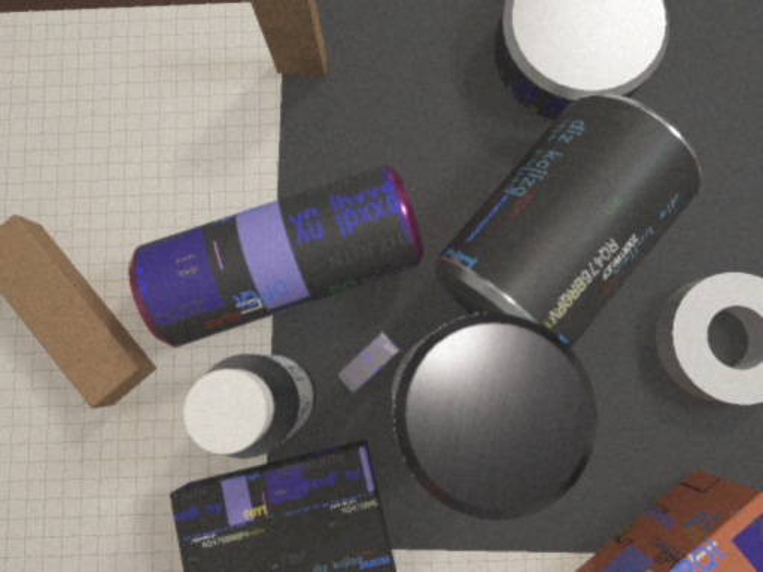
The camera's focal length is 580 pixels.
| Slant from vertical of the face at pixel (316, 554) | 90 deg |
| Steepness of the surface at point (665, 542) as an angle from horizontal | 90 deg |
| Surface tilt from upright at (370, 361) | 90 deg |
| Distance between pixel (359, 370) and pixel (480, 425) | 8 cm |
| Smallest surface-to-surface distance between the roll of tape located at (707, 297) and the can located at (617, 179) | 3 cm |
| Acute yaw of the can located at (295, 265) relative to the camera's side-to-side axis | 19 deg |
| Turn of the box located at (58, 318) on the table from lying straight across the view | 49 deg |
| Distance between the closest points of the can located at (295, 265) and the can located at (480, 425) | 3 cm |
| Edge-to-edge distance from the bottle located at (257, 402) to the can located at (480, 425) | 4 cm |
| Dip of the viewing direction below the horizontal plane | 82 deg |
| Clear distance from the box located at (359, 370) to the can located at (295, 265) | 3 cm |
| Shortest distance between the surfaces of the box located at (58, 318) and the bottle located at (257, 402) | 4 cm |
